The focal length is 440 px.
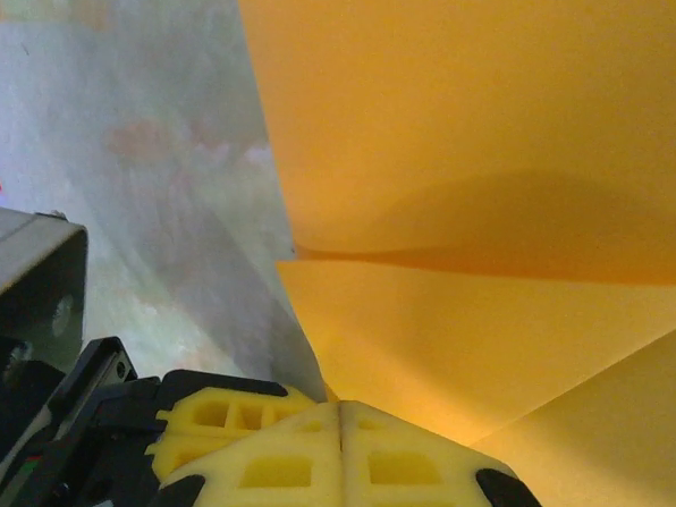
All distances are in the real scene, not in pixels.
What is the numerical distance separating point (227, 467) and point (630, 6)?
88mm

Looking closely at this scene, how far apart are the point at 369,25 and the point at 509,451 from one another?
3.85 inches

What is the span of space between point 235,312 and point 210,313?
0.02 meters

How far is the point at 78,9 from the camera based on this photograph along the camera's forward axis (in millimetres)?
196

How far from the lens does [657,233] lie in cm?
6.7

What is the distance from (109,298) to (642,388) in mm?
313

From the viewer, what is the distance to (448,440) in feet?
0.24

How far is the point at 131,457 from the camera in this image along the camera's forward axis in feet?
0.38

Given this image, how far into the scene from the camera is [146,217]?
0.690 ft

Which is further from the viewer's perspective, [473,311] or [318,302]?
[318,302]

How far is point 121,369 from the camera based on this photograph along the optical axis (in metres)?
0.17

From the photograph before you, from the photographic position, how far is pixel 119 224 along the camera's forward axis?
9.55 inches

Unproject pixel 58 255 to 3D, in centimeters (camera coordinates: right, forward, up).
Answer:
(-6.2, 9.7, 0.0)

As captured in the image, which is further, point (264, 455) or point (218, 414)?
point (218, 414)

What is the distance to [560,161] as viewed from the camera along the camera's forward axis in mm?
74

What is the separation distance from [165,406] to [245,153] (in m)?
0.08

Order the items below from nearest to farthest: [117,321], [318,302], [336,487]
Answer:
[336,487]
[318,302]
[117,321]

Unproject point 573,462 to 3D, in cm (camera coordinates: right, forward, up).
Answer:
(4.7, 8.8, -4.2)

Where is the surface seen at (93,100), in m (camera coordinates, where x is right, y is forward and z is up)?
(-0.122, 0.217, 0.077)

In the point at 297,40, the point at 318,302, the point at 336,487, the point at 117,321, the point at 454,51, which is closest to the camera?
the point at 336,487

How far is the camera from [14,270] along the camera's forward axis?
8.3 cm

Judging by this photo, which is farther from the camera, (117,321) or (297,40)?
(117,321)

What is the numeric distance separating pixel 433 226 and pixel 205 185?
0.318 ft
